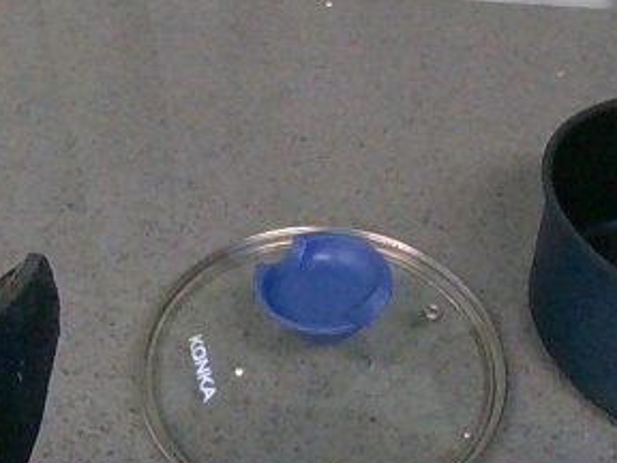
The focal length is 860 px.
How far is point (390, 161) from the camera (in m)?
0.535
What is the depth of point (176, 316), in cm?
42.0
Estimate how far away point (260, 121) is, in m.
0.573
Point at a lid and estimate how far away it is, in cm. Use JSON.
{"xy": [320, 380], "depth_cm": 38.8}
